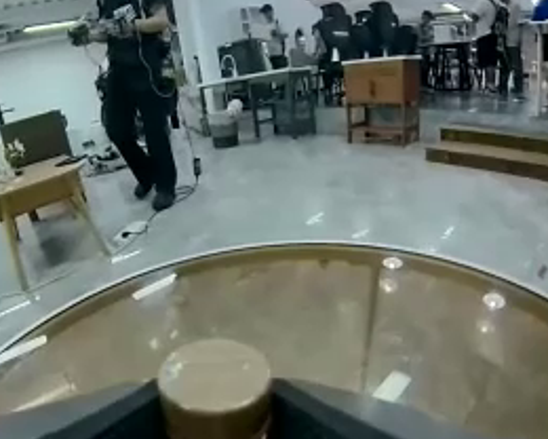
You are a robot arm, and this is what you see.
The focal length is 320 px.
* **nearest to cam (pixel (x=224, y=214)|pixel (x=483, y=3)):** pixel (x=224, y=214)
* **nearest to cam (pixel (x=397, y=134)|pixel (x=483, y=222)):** pixel (x=483, y=222)
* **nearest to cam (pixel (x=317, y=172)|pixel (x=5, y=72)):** pixel (x=317, y=172)
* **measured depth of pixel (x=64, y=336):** 0.29 m
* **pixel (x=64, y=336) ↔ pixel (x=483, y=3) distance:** 5.30 m
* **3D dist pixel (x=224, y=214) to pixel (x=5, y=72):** 5.41 m
